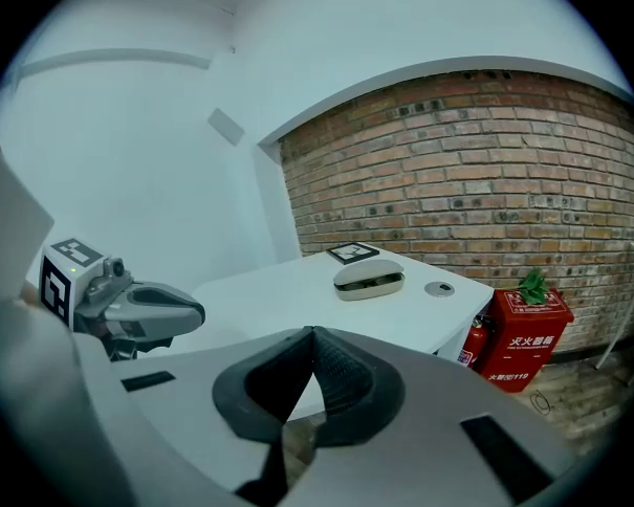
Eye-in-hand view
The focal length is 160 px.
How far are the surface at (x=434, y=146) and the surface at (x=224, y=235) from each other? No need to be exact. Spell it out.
one hundred four centimetres
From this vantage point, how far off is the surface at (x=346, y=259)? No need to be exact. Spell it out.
fifty-eight centimetres
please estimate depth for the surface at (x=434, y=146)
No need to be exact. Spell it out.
forty-seven centimetres
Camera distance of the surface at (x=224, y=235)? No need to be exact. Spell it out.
seventy-five centimetres
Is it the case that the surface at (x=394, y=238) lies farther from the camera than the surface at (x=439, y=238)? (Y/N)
Y
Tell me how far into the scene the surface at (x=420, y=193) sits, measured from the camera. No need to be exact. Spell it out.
fifty-seven centimetres
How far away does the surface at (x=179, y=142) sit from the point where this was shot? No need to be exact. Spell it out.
fifty-three centimetres
